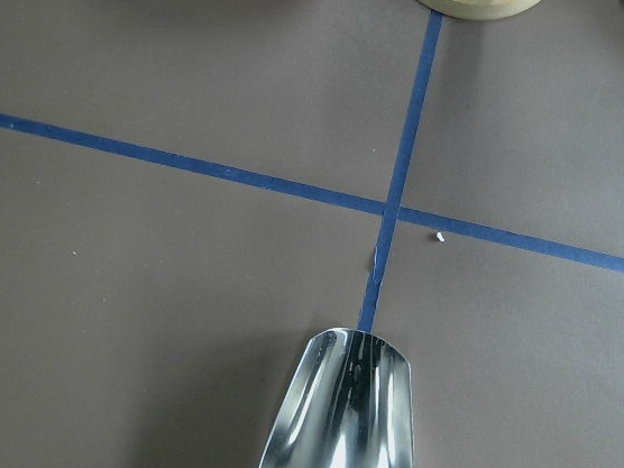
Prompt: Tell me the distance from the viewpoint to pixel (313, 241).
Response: about 14.7 inches

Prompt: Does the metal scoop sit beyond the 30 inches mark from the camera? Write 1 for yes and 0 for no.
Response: 0

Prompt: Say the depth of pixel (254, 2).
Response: about 15.7 inches

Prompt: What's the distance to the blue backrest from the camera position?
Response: blue backrest not visible

